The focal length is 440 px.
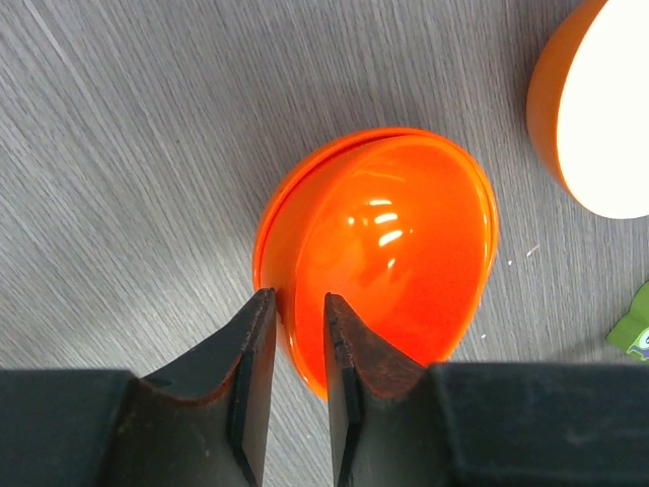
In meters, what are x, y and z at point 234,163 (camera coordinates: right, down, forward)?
(-0.043, -0.038, 0.209)

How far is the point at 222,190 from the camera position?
212 mm

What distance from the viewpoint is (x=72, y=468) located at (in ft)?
0.094

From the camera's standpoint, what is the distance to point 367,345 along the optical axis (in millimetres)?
94

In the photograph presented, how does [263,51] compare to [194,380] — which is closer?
[194,380]

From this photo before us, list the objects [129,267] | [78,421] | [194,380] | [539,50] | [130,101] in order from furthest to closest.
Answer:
[539,50], [129,267], [130,101], [194,380], [78,421]

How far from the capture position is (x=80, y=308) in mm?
212

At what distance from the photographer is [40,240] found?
0.638 feet

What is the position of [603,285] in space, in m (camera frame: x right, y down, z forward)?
(0.201, 0.030, 0.322)

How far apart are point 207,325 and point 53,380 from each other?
21.2cm

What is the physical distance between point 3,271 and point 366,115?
188 millimetres

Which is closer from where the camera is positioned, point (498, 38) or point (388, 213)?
point (388, 213)

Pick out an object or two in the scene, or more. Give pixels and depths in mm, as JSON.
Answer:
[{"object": "white-lined orange bowl", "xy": [646, 101], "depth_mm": 203}]

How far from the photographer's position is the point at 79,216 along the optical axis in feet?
0.643

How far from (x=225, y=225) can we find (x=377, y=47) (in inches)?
4.46

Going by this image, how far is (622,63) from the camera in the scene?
0.622 feet

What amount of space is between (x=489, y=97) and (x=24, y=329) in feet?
0.871

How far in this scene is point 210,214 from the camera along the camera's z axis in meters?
0.215
